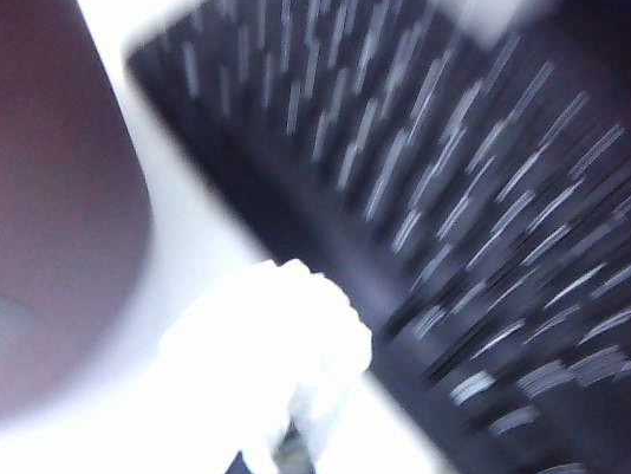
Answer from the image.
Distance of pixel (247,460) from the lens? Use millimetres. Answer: 84 millimetres.
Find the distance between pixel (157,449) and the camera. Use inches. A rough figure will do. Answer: 9 inches.
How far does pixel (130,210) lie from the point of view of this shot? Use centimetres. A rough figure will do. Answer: 21 centimetres.
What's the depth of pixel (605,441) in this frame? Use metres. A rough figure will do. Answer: 0.21 metres.
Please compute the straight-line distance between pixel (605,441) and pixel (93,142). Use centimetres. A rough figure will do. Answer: 22 centimetres.
